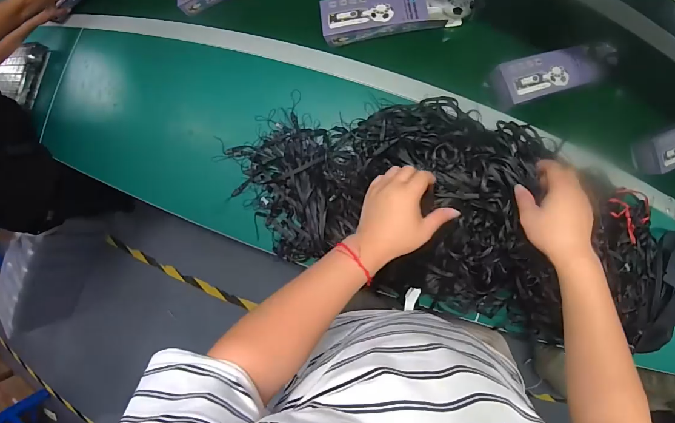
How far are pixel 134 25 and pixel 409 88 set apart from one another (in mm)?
742

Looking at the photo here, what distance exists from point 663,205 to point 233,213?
0.905 meters

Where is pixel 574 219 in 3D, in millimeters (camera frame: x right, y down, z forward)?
(263, 5, 356)

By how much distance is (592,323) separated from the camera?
308 mm

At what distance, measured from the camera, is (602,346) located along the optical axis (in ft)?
0.975

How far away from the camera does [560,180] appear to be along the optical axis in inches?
15.25

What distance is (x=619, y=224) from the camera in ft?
1.758

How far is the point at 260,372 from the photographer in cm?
37.8

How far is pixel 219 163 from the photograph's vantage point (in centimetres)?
71.0

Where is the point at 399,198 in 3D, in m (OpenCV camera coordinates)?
(0.077, -0.016, 0.457)

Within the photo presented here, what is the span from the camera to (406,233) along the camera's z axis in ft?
1.501

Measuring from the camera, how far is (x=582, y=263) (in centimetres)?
33.6

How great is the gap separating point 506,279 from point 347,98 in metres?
0.428

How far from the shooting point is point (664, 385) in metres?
0.799

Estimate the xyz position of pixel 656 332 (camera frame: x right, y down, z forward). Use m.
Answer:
(0.632, 0.243, 0.518)

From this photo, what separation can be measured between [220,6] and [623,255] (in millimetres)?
997
